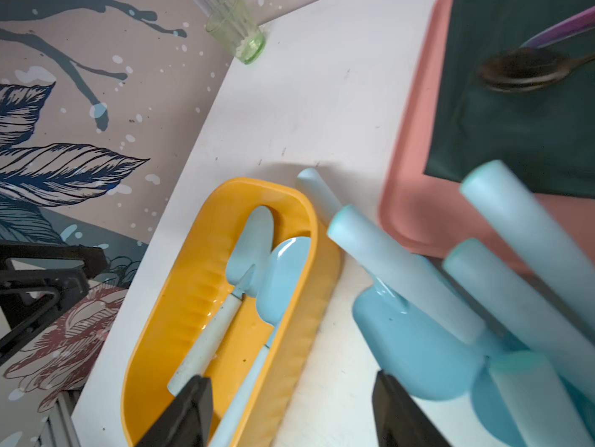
To reach the yellow box @ <196, 288>, does the pink tray @ <423, 211> need to go left or right, judging by the image? Answer: Left.
Hey, in this wrist-cam shot, is the pink tray @ <423, 211> down or up from the yellow box @ <196, 288>? Answer: Up.
